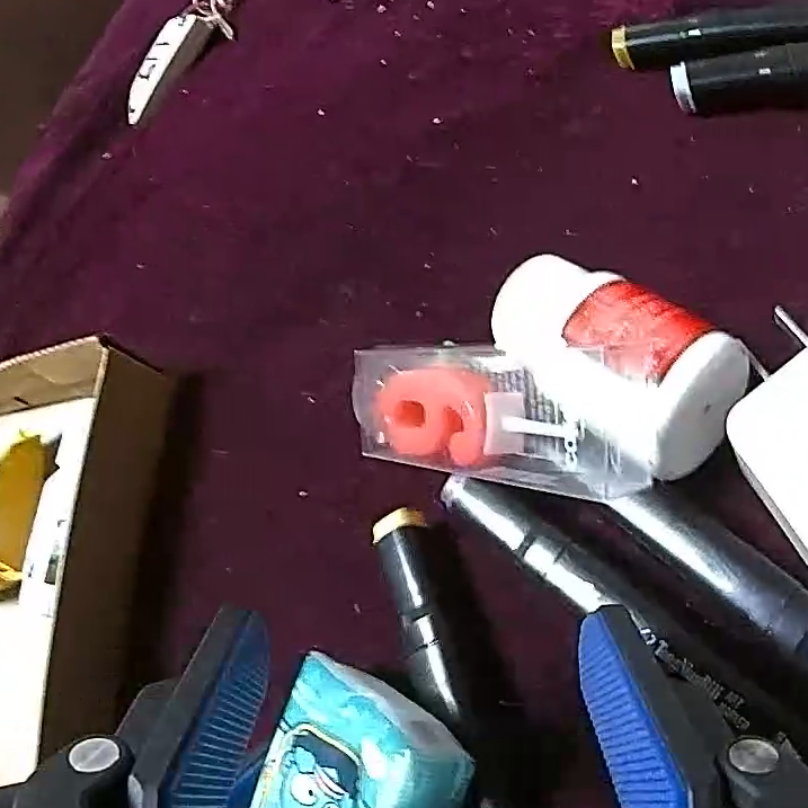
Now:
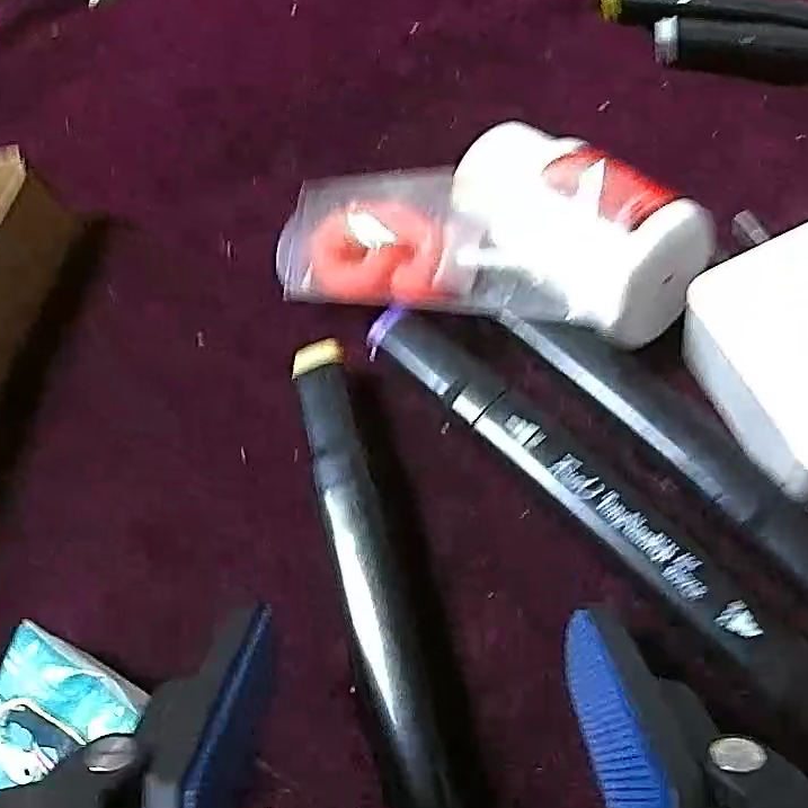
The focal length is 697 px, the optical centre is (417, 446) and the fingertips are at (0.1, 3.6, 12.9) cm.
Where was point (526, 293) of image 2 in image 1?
[571, 448]
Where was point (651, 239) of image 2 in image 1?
[678, 386]
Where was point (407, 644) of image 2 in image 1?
[491, 755]
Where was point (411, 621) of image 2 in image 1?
[494, 736]
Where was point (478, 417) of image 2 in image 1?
[548, 568]
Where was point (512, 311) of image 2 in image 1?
[561, 465]
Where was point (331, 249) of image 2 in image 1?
[396, 410]
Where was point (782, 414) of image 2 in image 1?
out of view
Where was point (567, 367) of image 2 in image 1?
[619, 505]
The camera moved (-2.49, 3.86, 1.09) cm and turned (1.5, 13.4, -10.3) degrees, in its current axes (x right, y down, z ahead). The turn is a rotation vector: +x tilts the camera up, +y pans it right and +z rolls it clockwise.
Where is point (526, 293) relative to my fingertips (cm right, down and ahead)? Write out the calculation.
Same point in image 1: (571, 448)
Lens distortion: small
With the camera's turn undone = (571, 448) rotated by (-1.5, -13.4, 10.3) degrees = (402, 478)
Disparity in y = 478 - 293 = 185 px
Pixels from centre = 478 - 446 = 32 px
Depth = (focal length * move down - pixels from centre * move ahead) / disparity = (697 * 3.86 - 32 * 1.09) / 185 = (2690.42 - 34.88) / 185 = 2655.54 / 185 = 14.4 cm
Right of the camera = (x - centre x) * depth / focal length = (526 - 417) * 14.4 / 697 = 2.3 cm
Down from the camera = (y - centre y) * depth / focal length = (293 - 446) * 14.4 / 697 = -3.2 cm
Offset = (right, down, depth) - fingertips = (2.3, -3.2, 14.4) - (0.1, 3.6, 12.9) = (2.2, -6.8, 1.5) cm
Is that point where the fingertips would close? no
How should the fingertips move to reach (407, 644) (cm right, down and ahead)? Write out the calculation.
Same point in image 1: (491, 755)
Lens distortion: too large to triangulate
Estimated depth ≈ 12.7 cm
Right of the camera = (x - centre x) * depth / focal length = (407 - 417) * 12.7 / 697 = -0.2 cm
Down from the camera = (y - centre y) * depth / focal length = (644 - 446) * 12.7 / 697 = 3.6 cm
Offset = (right, down, depth) - fingertips = (-0.2, 3.6, 12.7) - (0.1, 3.6, 12.9) = (-0.3, 0.0, -0.2) cm
Is that point where the fingertips would close? yes
